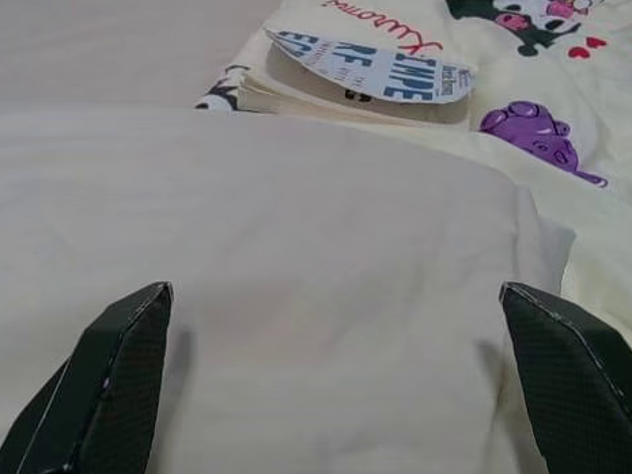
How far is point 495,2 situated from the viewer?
67.3 cm

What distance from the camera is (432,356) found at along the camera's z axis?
5.39 inches

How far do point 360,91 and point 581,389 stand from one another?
40.1 centimetres

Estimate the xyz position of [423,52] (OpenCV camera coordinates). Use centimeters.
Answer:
(10.8, -18.7, 56.6)

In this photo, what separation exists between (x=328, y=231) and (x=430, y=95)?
1.105 feet

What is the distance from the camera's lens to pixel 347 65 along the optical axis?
1.666 ft

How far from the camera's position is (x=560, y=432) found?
91 millimetres

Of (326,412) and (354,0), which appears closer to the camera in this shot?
(326,412)

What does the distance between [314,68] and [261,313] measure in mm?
378

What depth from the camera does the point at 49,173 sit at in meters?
0.170

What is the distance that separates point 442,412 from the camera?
0.126 meters

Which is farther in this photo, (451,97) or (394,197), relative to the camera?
(451,97)

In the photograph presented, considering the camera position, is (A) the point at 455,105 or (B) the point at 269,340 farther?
(A) the point at 455,105

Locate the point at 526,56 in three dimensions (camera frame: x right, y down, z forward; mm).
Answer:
(205, -176, 551)

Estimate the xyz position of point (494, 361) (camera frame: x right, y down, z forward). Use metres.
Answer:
(0.042, 0.030, 0.136)

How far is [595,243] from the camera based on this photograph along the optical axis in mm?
363

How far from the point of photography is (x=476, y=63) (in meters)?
0.550

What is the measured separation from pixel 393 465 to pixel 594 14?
2.262 feet

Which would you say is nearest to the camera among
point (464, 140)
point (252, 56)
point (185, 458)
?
point (185, 458)

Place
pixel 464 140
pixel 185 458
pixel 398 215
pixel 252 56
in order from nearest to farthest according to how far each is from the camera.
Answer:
1. pixel 185 458
2. pixel 398 215
3. pixel 464 140
4. pixel 252 56

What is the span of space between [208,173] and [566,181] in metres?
0.311

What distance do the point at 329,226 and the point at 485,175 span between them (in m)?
0.080

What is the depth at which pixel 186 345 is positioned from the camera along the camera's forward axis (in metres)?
0.129
